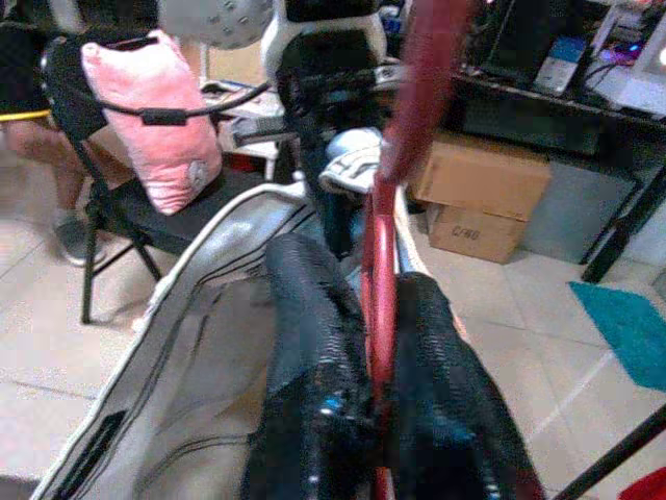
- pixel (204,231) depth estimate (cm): 21.2
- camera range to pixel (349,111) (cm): 19.4
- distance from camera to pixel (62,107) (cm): 83.5
